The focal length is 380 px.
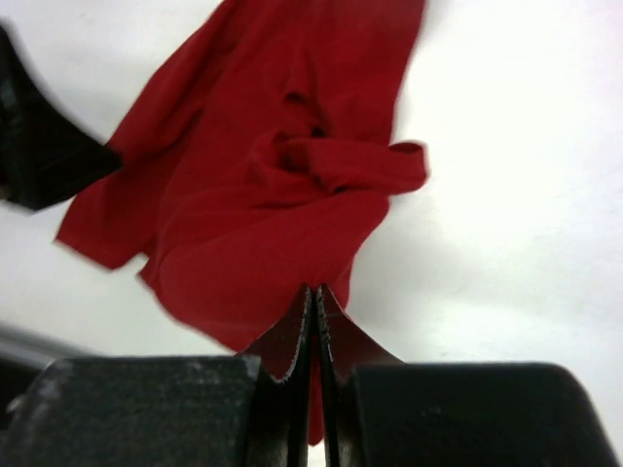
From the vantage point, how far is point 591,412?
3.2cm

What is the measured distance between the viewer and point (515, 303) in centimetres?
35.5

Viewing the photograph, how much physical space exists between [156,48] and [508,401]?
0.438 m

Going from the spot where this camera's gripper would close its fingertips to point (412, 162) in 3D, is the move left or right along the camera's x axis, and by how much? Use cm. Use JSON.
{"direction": "right", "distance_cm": 8.4}

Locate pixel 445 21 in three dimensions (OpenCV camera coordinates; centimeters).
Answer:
(11.9, -20.6, 35.8)

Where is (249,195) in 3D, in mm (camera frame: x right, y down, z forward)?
(-58, -37, 318)

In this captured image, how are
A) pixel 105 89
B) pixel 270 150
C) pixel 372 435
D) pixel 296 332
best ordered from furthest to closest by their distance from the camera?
pixel 105 89 → pixel 270 150 → pixel 296 332 → pixel 372 435

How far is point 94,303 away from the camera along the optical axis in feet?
1.253

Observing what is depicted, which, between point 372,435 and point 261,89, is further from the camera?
point 261,89

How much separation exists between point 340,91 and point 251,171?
0.358 feet

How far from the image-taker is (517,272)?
13.95 inches

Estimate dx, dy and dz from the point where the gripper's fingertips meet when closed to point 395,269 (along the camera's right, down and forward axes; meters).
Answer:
(0.073, 0.011, 0.212)

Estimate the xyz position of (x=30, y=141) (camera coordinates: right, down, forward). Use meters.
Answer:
(-0.166, -0.056, 0.217)

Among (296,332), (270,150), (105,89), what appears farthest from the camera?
(105,89)

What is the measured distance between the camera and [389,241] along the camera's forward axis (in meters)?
0.362

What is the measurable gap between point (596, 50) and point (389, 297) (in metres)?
0.297

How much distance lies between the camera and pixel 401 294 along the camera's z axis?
361 millimetres

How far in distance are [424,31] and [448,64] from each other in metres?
0.039

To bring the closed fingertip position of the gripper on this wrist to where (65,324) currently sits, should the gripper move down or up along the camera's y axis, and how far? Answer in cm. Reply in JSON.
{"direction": "down", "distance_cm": 6.8}

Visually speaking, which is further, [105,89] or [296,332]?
[105,89]

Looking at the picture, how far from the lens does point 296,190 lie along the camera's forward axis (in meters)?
0.319

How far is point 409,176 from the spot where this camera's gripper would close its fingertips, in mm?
220

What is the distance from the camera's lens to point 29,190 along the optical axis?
223 mm

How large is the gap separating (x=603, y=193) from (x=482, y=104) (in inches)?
5.42

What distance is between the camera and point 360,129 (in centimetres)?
35.1

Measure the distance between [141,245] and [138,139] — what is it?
9.9cm

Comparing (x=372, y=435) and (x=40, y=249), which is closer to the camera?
(x=372, y=435)
